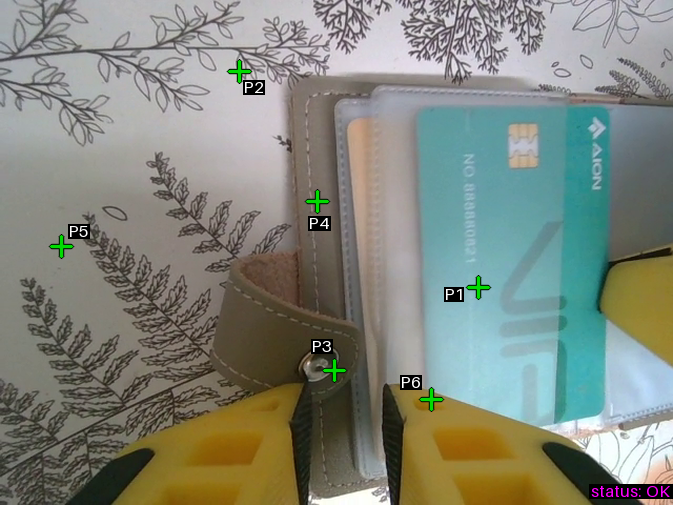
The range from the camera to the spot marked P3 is 4 inches.
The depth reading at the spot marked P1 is 4 inches.
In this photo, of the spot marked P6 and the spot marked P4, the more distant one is the spot marked P4.
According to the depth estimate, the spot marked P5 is 3 inches from the camera.
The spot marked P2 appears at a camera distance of 4 inches.
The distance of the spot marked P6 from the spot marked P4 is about 2 inches.
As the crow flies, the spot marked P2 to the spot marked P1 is 3 inches.
